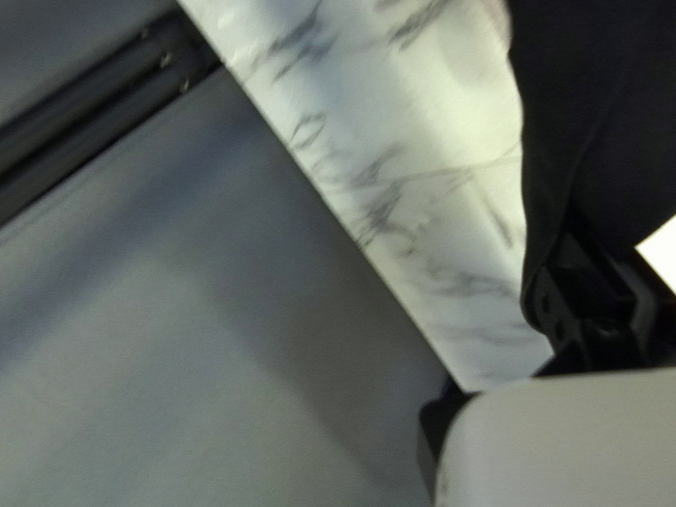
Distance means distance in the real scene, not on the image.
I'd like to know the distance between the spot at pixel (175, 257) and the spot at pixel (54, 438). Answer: 0.145 metres
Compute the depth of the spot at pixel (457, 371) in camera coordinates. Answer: 0.560 metres
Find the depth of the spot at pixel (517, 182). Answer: 0.331 metres
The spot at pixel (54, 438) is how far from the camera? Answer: 0.352 metres
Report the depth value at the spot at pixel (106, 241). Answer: 0.380 metres
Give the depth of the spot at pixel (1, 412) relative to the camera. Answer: 0.337 metres
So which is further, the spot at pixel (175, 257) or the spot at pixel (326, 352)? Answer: the spot at pixel (326, 352)
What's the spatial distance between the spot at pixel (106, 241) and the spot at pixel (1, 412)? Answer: 0.125 metres
